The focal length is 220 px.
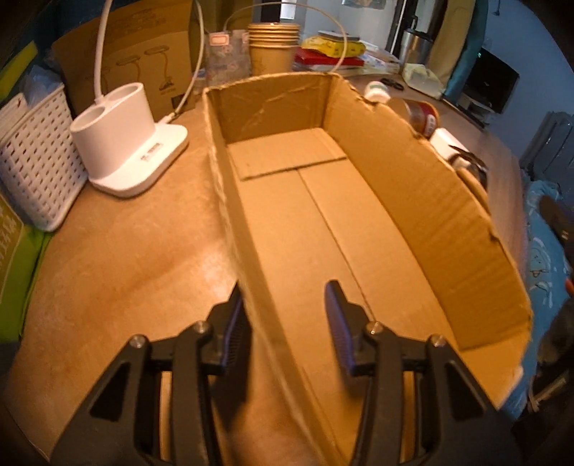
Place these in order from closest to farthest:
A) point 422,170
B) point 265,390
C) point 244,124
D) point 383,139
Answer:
point 265,390
point 422,170
point 383,139
point 244,124

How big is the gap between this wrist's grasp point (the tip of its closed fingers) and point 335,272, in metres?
0.035

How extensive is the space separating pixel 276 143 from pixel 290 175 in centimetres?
4.3

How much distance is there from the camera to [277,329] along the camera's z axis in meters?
0.104

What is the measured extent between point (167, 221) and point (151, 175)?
0.161 ft

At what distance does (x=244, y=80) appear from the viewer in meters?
0.151

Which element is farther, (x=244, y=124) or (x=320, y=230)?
(x=244, y=124)

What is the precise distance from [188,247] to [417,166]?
0.543 feet

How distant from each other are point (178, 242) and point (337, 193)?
125mm

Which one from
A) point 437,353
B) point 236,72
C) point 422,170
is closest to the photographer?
point 437,353

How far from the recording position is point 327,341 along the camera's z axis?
0.113 meters

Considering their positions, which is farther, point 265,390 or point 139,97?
point 139,97

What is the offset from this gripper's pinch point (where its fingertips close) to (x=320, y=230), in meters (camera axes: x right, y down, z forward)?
(0.025, -0.035, 0.022)

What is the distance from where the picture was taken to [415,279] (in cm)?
13.5

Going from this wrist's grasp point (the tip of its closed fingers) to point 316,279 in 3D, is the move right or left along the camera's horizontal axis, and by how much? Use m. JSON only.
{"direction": "right", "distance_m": 0.020}

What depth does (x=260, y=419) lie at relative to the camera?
88 millimetres

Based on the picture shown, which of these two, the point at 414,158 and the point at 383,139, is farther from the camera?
the point at 383,139

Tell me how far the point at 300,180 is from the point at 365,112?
8.0 cm

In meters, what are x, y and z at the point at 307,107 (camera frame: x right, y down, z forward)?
(0.022, -0.120, 0.188)

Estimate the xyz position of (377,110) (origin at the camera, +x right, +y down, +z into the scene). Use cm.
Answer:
(7.1, -9.3, 13.9)

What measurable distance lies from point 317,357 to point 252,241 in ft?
0.271

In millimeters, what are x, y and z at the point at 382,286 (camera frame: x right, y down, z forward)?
(65, 37, 132)

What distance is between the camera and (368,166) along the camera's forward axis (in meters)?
0.170

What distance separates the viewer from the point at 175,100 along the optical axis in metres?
0.222

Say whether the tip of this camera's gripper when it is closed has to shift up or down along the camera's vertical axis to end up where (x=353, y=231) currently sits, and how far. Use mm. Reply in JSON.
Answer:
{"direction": "up", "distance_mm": 34}

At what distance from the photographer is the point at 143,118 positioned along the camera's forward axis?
0.168m

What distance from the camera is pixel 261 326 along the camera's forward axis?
0.079m
